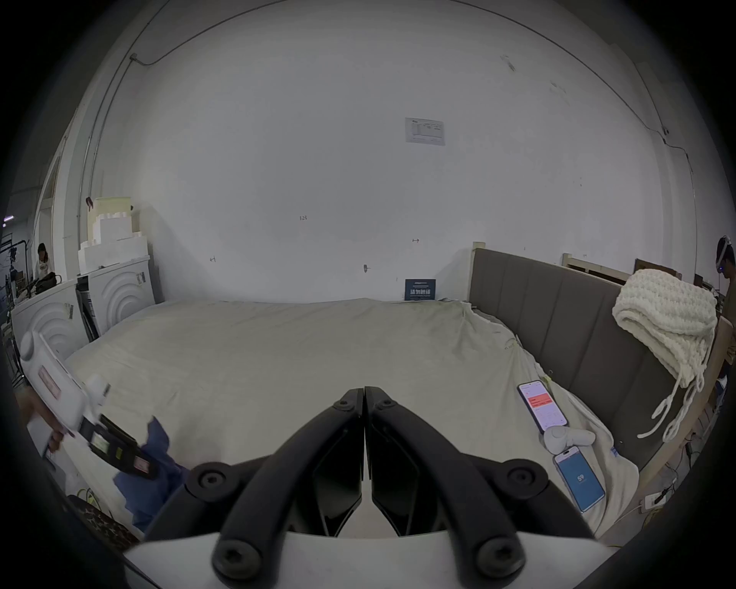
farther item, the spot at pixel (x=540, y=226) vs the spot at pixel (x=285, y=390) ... the spot at pixel (x=540, y=226)
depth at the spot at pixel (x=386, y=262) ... 117 cm
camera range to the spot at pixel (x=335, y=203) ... 108 cm
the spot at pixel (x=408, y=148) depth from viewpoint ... 100 cm
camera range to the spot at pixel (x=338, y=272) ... 119 cm
